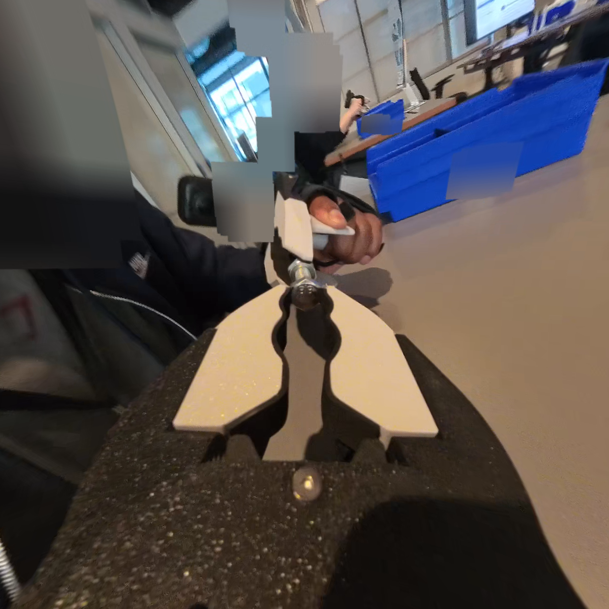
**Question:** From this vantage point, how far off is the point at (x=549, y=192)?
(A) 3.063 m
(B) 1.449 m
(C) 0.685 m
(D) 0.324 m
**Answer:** D

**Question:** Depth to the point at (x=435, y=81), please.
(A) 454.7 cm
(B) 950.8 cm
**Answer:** A

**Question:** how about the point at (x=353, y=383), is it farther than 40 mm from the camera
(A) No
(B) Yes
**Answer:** B

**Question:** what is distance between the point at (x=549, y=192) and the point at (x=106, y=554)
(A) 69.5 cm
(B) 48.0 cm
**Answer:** B

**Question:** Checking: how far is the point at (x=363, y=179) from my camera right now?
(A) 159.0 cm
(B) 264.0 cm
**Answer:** A

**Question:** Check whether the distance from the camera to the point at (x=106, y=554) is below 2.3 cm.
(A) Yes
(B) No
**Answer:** B

